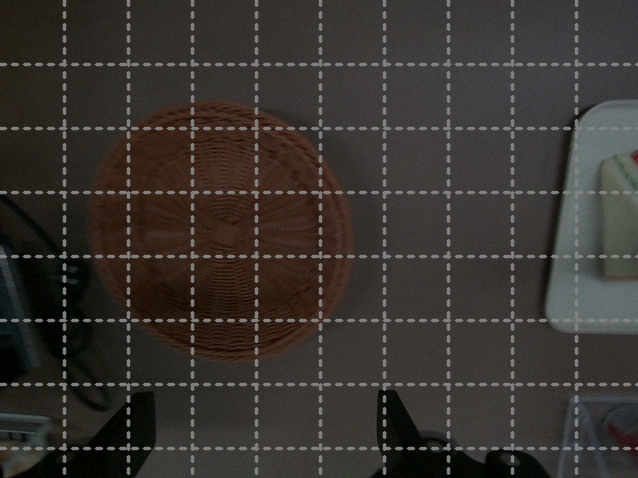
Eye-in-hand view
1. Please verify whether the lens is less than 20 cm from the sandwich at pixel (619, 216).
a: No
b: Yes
a
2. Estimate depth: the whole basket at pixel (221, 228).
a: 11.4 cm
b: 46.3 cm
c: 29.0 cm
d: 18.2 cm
b
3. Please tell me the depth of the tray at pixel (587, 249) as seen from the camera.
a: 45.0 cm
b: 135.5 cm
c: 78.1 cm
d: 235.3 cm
a
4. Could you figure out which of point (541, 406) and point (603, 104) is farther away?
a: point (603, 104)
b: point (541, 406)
b
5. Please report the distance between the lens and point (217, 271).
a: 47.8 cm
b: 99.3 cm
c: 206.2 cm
a
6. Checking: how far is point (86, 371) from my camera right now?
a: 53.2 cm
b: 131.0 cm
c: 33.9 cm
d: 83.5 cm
a
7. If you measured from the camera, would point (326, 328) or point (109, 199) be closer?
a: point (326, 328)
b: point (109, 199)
b
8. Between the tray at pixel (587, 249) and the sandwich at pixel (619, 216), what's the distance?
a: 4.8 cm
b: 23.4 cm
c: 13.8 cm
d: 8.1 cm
a
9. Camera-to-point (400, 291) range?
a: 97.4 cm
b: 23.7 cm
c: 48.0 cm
c
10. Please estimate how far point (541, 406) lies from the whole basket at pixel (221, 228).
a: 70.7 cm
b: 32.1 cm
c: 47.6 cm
c
